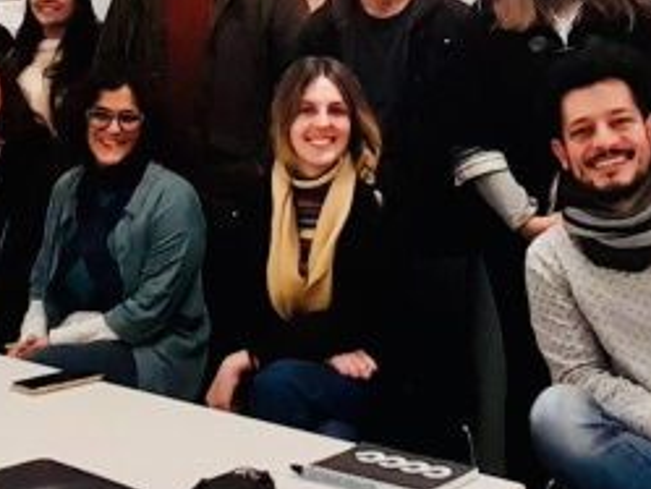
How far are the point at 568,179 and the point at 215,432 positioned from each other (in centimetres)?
93

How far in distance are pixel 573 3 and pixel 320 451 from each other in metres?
1.44

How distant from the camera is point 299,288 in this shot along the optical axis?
2.81m

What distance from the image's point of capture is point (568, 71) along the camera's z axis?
2.21m

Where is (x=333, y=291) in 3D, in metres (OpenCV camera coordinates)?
(0.02, 0.10, 2.80)

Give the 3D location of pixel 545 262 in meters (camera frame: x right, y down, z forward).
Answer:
(0.37, 0.03, 2.25)

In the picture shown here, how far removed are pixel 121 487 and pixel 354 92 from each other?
4.58ft

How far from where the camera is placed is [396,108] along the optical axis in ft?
10.2

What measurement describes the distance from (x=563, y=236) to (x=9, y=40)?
8.52ft

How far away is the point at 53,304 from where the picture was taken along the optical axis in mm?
3108

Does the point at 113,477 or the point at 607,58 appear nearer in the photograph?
the point at 113,477

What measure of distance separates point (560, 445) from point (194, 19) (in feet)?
6.20

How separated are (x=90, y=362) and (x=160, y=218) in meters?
0.35

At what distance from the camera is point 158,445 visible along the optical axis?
184cm

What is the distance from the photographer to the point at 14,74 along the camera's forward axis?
378 centimetres

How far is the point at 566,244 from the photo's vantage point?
2.25m

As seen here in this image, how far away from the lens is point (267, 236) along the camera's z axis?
114 inches

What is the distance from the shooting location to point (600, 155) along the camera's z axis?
2155mm

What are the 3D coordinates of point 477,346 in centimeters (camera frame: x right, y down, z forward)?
(40, 27, 350)
